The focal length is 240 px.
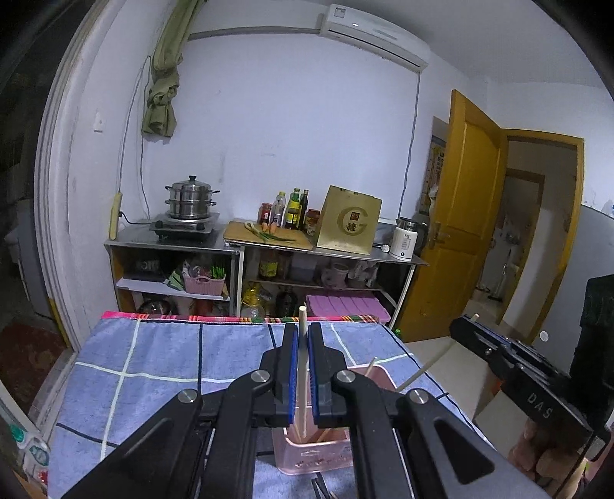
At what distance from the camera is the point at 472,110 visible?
1.048 meters

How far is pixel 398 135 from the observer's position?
1.442 meters

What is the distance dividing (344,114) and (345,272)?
1.101 m

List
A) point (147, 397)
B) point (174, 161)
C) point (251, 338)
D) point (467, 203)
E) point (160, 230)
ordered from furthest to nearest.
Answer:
1. point (467, 203)
2. point (174, 161)
3. point (160, 230)
4. point (251, 338)
5. point (147, 397)

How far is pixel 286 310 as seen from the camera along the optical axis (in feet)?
5.392

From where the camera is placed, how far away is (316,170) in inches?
57.41

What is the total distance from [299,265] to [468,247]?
4.318 feet

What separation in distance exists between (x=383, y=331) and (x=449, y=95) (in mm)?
2091

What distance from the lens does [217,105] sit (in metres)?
1.160

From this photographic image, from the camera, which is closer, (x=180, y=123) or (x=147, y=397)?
(x=147, y=397)

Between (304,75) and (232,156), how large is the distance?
2.453 ft

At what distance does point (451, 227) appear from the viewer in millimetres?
1387

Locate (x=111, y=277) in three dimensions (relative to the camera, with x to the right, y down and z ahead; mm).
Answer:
(-1056, 46, 975)

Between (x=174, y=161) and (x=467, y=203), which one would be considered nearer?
(x=174, y=161)

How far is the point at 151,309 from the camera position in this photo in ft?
3.959

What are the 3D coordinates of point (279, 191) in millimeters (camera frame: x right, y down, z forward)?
(-159, -499, 1466)

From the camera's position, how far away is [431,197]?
137.7 cm
